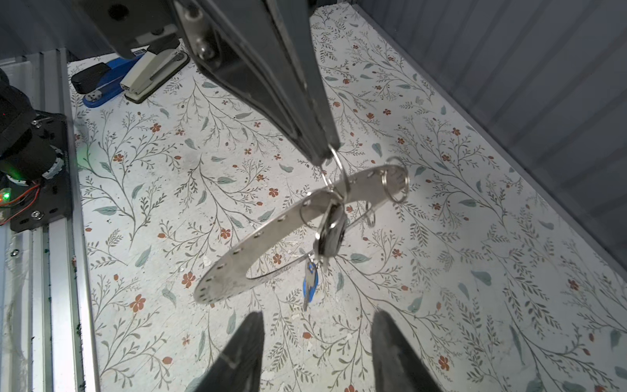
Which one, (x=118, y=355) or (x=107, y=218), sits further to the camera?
(x=107, y=218)

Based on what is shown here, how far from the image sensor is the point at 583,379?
13.77 inches

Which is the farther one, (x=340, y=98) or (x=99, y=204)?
(x=340, y=98)

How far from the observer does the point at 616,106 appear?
0.37m

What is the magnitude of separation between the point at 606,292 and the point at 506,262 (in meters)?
0.15

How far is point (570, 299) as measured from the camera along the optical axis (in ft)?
1.29

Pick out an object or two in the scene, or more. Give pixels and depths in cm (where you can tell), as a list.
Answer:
- keys [329,234]
- beige stapler [153,69]: 51.2 cm
- blue tag [310,280]
- thin wire keyring [346,179]
- blue-and-black stapler [101,78]: 48.2 cm
- perforated oval metal plate [221,276]

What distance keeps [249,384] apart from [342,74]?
0.60 metres

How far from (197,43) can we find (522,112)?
593 millimetres

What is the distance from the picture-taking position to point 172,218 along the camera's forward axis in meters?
0.41

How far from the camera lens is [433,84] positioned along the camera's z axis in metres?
0.59

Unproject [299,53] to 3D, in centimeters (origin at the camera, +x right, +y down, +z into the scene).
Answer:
(-0.5, -4.4, 8.3)

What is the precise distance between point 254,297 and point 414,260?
9.43 inches

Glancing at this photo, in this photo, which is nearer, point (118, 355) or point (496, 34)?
point (118, 355)

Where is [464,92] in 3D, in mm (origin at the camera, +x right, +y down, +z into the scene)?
(345, -221, 574)

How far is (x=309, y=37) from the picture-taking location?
0.274 feet

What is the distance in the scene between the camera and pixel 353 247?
40.8 centimetres

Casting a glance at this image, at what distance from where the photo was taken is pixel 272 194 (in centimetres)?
44.0
